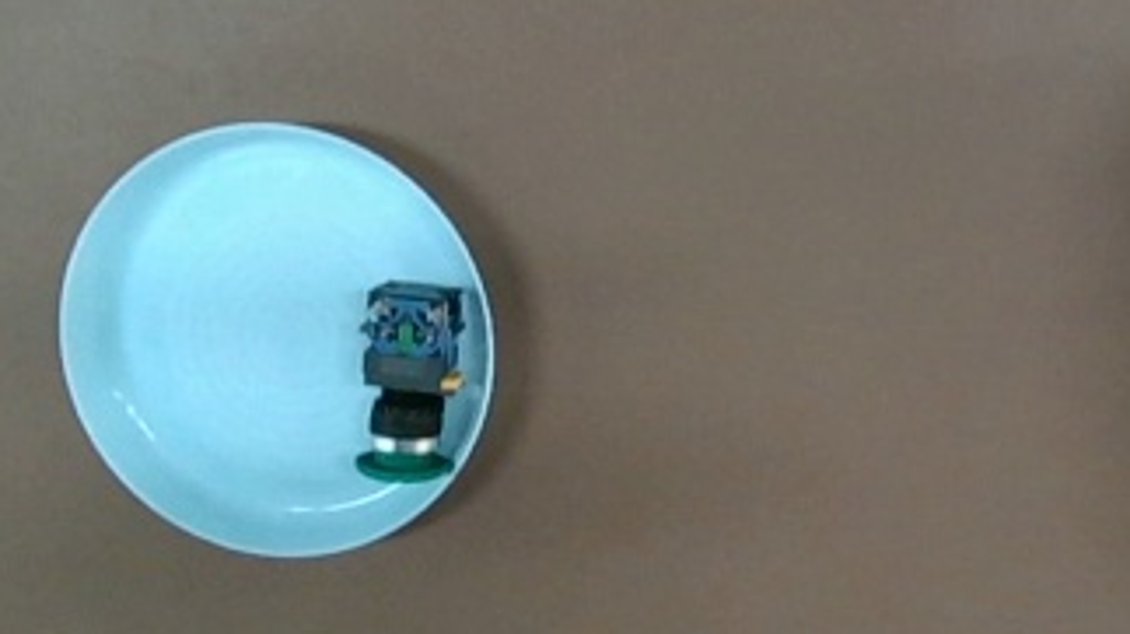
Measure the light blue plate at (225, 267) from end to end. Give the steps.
Real span ≈ 18.3 cm
Edges: (276, 124), (276, 555)
Apparent span = 555 − 124 = 431 px
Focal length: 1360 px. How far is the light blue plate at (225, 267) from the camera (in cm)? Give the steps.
Distance from the camera = focal length × real span ÷ apparent span = 1360 × 18.3 ÷ 431 = 57.7 cm
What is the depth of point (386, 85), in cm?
56.2
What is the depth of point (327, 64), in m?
0.563
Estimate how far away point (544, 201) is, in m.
0.565
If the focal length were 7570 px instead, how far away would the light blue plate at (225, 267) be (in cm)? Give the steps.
Distance from the camera = focal length × real span ÷ apparent span = 7570 × 18.3 ÷ 431 = 321.4 cm
